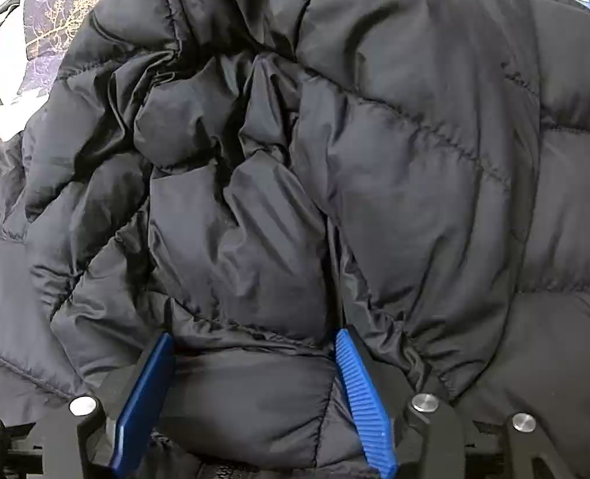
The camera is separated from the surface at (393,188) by 9.4 centimeters.
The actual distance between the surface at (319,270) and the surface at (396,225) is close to 2.6 centimeters.
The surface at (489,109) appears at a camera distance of 8.8 centimeters.
